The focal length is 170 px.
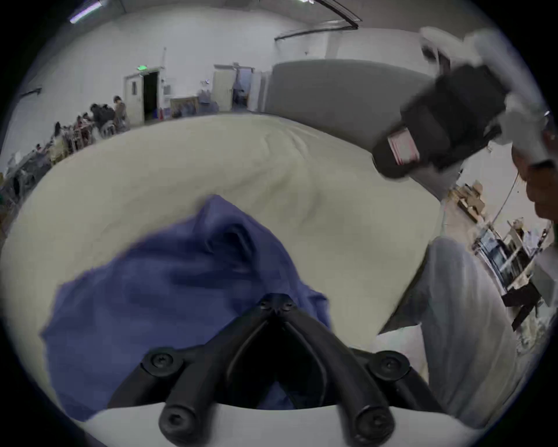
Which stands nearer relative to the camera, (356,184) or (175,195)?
(175,195)

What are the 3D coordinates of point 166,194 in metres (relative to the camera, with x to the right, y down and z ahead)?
(-0.185, -0.049, 0.231)

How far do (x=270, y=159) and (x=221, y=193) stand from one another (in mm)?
188

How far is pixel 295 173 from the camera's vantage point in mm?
338

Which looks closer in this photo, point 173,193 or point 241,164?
point 173,193

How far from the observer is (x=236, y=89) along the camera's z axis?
5.733 meters

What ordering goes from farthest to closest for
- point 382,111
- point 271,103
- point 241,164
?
point 271,103 → point 382,111 → point 241,164

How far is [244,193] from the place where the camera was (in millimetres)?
257

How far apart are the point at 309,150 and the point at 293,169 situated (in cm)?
18.3

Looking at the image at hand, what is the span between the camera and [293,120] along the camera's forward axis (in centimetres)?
104.8

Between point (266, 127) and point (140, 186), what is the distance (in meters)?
0.636

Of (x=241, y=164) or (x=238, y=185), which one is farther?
(x=241, y=164)

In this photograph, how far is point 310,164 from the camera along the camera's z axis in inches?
15.49

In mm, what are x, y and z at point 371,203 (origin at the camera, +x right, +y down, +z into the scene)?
(187, -43, 299)

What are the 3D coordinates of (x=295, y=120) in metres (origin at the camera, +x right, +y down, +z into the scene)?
(0.119, -0.739, 1.031)

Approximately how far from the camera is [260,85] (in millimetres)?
4971

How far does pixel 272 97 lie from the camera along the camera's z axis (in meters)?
1.126

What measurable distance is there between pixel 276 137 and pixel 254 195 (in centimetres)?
42.4

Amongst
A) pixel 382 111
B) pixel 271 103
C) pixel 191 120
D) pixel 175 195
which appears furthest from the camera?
pixel 271 103

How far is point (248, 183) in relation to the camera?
282 mm

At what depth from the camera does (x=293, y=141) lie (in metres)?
0.545

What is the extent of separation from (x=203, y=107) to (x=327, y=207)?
264.68 inches

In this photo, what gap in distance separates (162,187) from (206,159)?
0.460 feet
